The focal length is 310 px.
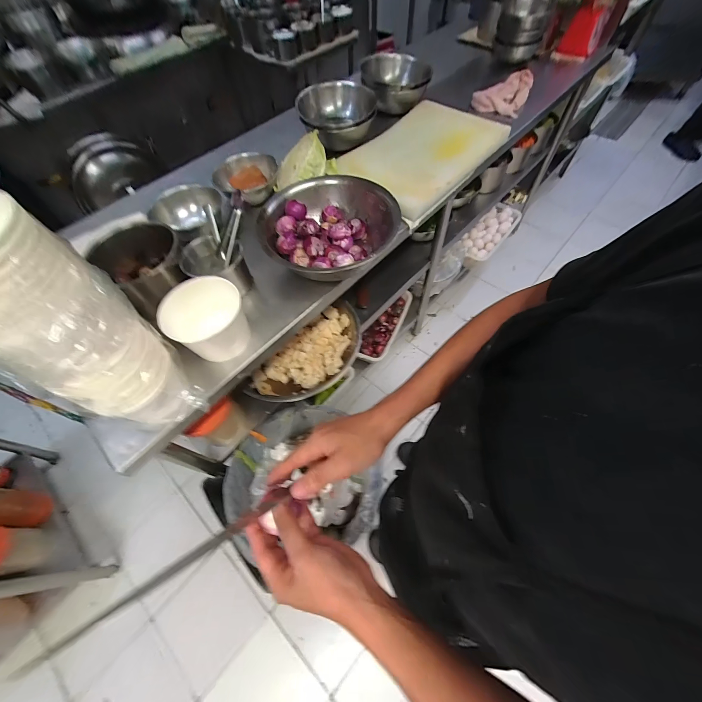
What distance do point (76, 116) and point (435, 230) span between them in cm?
145.2

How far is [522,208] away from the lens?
162.7 centimetres

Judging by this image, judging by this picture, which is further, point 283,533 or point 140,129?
point 140,129

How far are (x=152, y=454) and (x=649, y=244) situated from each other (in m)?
0.66

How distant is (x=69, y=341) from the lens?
0.33 meters

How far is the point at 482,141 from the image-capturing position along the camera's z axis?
0.87 metres

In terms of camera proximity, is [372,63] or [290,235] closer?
[290,235]

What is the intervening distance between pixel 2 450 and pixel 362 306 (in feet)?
4.59

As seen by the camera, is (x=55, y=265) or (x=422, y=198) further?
(x=422, y=198)

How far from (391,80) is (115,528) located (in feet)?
6.33

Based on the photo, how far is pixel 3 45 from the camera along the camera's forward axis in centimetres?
103.3

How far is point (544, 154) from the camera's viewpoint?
1453mm

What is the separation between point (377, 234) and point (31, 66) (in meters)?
1.47

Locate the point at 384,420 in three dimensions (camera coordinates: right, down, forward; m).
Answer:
(0.038, 0.078, 0.342)

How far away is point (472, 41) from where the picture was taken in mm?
1299

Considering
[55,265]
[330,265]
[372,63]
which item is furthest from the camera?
[372,63]

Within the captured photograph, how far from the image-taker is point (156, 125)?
131.2 cm

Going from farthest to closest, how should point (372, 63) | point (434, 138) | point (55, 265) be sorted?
point (372, 63)
point (434, 138)
point (55, 265)

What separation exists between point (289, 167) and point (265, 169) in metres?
0.08

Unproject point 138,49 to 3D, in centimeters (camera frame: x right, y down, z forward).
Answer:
(-89.8, -127.4, 128.7)

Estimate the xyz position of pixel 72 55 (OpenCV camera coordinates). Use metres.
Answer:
(-1.063, -1.128, 1.164)

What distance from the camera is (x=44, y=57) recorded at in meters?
1.09

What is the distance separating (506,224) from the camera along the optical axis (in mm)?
1532
